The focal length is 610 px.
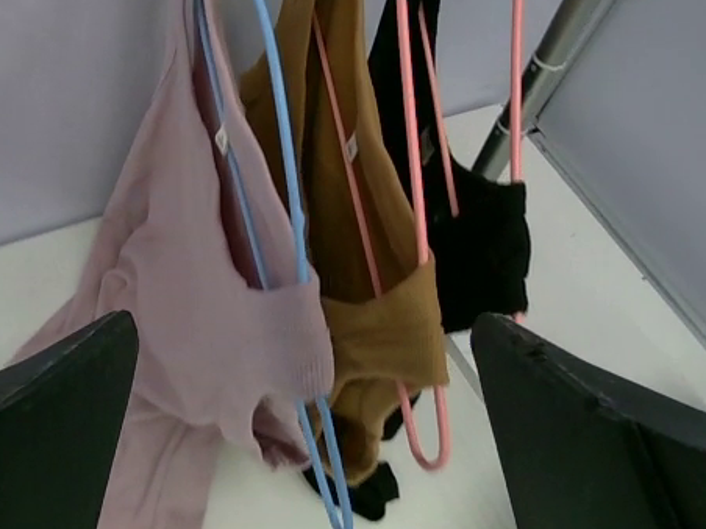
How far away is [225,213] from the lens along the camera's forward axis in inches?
13.54

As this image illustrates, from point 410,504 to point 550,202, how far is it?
42.6 centimetres

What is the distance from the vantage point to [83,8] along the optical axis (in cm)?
42.1

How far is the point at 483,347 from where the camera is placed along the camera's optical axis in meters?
0.15

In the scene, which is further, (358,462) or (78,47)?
(78,47)

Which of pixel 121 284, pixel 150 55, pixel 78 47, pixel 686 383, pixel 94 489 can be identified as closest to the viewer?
pixel 94 489

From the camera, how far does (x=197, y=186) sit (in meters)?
0.38

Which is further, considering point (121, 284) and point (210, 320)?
point (121, 284)

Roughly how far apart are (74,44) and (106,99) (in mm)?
66

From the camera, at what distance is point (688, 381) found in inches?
26.91

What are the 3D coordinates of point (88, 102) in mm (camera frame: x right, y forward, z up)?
(-221, 492, 136)

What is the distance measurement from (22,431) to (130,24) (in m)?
0.44

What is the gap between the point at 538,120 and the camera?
0.91 meters

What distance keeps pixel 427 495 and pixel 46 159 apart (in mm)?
451

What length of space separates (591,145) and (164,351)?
654mm

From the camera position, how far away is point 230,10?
490mm

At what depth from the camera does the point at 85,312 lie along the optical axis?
0.56m

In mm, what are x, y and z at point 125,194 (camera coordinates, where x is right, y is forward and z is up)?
(-203, 532, 63)

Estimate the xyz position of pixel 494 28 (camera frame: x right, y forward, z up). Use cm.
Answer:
(16.4, 71.3, 27.5)

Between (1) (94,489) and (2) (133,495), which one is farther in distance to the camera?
(2) (133,495)

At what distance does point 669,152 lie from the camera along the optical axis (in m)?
0.76

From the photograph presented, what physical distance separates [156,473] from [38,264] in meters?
0.24

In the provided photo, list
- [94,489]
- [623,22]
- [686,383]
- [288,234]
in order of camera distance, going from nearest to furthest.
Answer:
1. [94,489]
2. [288,234]
3. [686,383]
4. [623,22]
